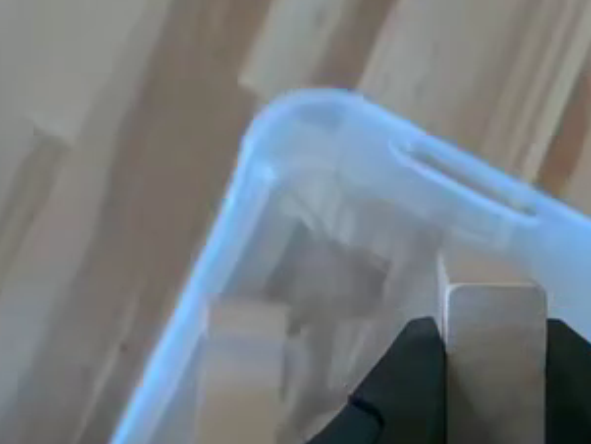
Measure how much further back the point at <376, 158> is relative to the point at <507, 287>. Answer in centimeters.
The range offset of the point at <376, 158> beyond the point at <507, 287> is 18.1 centimeters.

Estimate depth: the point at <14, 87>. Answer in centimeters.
Along the camera's viewing axis, the point at <14, 87> is 26.2 centimeters out.

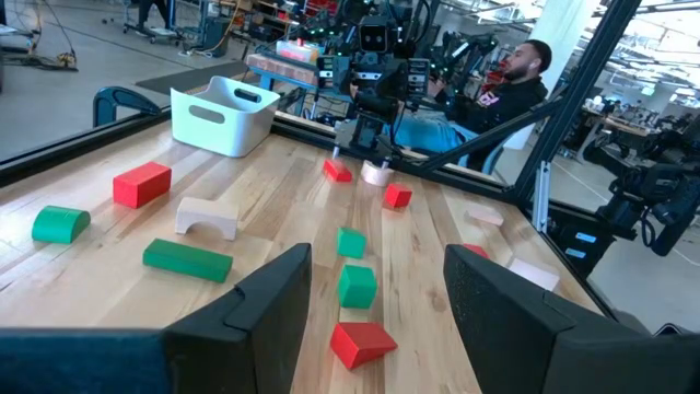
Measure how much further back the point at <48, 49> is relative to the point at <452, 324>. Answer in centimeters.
The range offset of the point at <48, 49> beyond the point at <452, 324> is 315.1 centimeters.

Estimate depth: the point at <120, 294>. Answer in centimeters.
Along the camera's viewing axis, the point at <120, 294> is 28.8 centimeters out.

